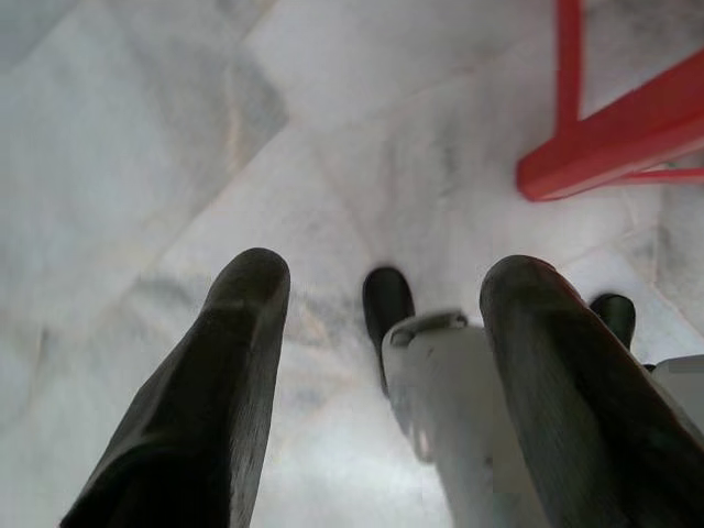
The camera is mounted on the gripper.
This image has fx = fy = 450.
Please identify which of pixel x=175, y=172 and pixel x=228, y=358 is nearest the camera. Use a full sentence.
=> Weighing pixel x=175, y=172 against pixel x=228, y=358 for camera distance, the nearer is pixel x=228, y=358.
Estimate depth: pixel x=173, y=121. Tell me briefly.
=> The camera depth at pixel x=173, y=121 is 64.2 centimeters.
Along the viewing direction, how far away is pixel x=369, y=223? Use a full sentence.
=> From where the picture was taken, pixel x=369, y=223 is about 64.6 centimeters away.
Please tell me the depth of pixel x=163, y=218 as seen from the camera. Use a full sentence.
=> Relative to the camera, pixel x=163, y=218 sits at a depth of 64.9 centimeters.
